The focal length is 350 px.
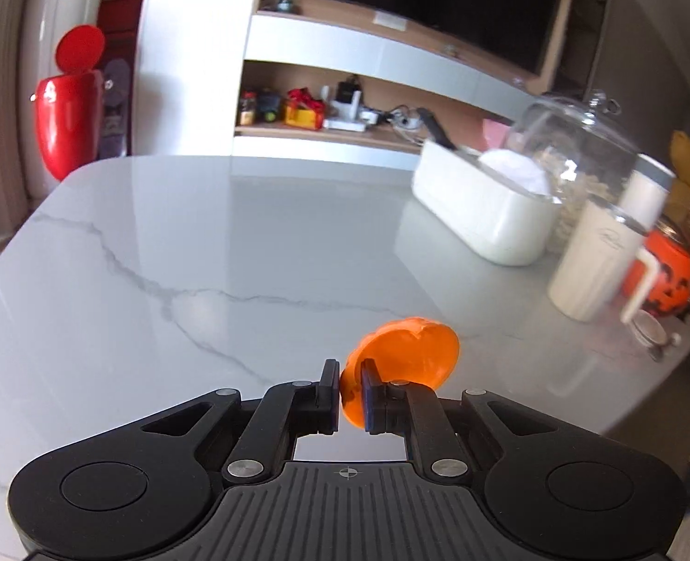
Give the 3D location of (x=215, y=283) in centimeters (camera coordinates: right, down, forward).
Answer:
(-10.8, 0.2, 27.4)

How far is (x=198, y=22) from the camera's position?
955 millimetres

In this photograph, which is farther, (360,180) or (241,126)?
(241,126)

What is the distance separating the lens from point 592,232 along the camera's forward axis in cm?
29.7

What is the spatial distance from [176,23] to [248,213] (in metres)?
1.178

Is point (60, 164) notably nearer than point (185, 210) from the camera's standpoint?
No

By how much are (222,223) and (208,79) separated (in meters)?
1.134

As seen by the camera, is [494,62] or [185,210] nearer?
[185,210]

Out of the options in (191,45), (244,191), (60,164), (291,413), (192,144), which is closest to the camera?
(291,413)

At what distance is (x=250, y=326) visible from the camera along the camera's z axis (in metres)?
0.243

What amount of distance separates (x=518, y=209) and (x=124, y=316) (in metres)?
0.405

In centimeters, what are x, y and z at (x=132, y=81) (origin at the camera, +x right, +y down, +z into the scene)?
(-86.8, -81.6, 104.5)

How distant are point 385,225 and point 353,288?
0.490ft

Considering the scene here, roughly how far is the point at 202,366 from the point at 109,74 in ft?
5.290

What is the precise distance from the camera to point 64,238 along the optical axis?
0.272 m

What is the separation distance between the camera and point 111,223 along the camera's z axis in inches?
12.28

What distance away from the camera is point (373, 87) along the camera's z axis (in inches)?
64.81

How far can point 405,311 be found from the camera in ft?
0.968

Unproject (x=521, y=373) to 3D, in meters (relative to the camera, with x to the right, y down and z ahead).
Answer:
(0.149, 0.078, 0.258)

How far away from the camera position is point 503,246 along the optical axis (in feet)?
1.274

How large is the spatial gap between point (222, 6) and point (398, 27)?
851mm

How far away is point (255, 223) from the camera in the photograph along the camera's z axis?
366 millimetres

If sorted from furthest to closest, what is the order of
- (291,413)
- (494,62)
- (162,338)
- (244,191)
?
1. (494,62)
2. (244,191)
3. (162,338)
4. (291,413)
